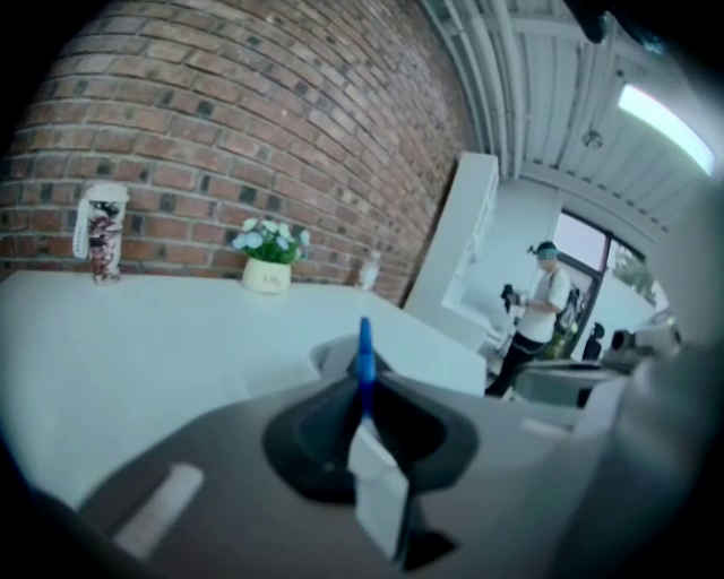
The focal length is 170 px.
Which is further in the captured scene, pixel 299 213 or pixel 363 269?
pixel 363 269

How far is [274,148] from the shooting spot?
1.123 ft

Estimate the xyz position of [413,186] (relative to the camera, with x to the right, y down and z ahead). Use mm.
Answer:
(273, -565, 818)

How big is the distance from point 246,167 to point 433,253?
112.2 centimetres

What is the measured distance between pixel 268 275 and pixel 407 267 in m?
0.951

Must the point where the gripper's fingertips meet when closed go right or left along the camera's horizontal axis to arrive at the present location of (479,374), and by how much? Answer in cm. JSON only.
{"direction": "right", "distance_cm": 29.4}

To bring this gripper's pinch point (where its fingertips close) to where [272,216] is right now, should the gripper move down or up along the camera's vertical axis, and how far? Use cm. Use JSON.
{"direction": "up", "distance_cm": 26.4}

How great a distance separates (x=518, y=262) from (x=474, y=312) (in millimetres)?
1079

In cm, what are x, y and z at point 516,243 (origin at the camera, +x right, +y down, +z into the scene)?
(186.0, -56.7, 161.9)

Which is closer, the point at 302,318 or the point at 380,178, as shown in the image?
the point at 302,318

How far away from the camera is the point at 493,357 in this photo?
1.713 metres

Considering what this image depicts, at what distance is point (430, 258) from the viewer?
1138mm

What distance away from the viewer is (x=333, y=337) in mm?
335

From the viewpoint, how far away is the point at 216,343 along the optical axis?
0.647 feet

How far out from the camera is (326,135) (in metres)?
0.412

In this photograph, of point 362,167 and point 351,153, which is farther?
point 362,167

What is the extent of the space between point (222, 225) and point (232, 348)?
0.332 metres

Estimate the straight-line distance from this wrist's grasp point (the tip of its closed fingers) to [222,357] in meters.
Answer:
0.211

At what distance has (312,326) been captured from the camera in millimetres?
346

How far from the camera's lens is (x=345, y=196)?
0.572 metres

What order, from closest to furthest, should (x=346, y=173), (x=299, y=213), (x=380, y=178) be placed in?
(x=299, y=213), (x=346, y=173), (x=380, y=178)

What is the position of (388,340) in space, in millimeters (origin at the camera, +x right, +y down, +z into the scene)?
(63, 123, 403)

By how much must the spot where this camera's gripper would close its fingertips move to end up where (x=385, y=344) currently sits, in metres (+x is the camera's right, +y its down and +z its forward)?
(0.044, 0.071, 0.271)

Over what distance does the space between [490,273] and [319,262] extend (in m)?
2.085

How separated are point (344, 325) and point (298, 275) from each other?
288 mm

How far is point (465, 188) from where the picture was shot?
0.970 meters

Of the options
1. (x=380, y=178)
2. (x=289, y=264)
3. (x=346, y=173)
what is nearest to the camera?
(x=289, y=264)
